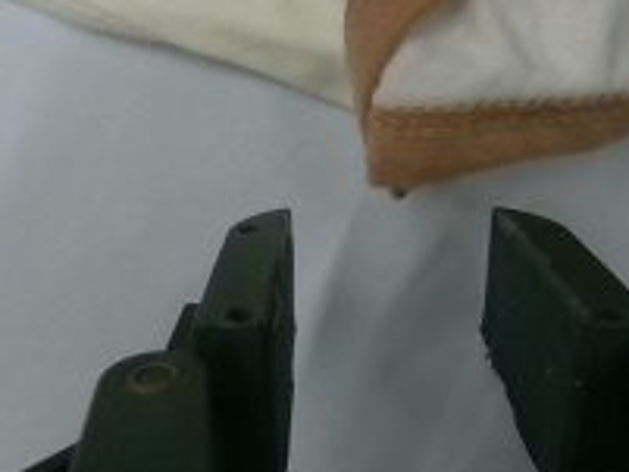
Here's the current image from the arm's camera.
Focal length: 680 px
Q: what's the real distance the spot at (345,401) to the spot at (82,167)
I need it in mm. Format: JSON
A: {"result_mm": 68}
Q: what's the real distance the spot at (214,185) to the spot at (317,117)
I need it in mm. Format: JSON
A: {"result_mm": 23}
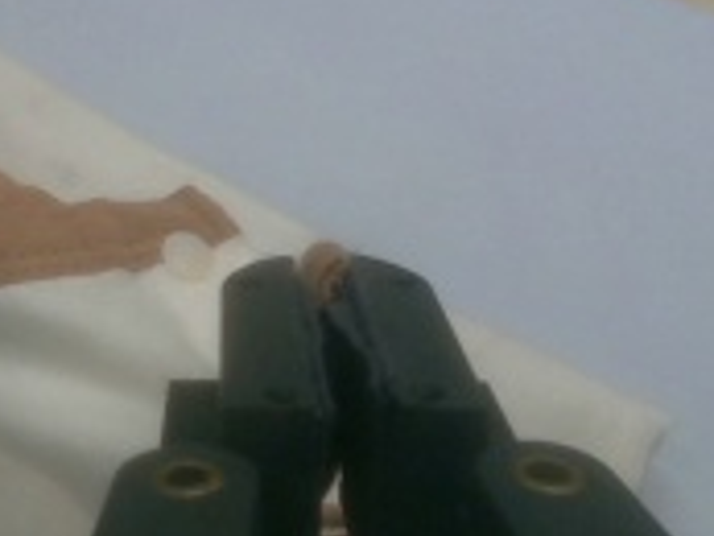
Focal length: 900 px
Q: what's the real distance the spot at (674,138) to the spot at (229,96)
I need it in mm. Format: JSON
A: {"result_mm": 151}
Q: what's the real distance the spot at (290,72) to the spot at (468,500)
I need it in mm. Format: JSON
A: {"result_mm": 259}
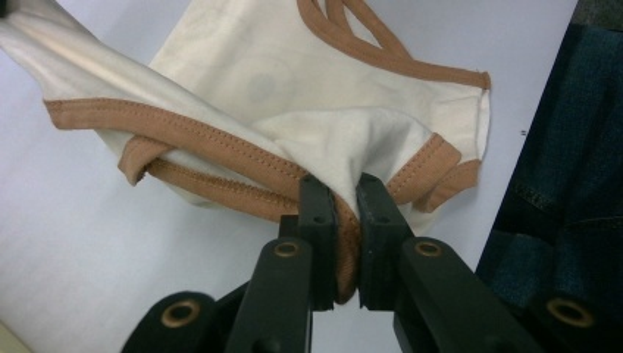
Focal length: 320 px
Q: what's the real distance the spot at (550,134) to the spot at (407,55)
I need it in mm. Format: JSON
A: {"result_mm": 148}
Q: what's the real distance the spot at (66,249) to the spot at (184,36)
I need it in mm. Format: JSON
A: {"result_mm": 170}
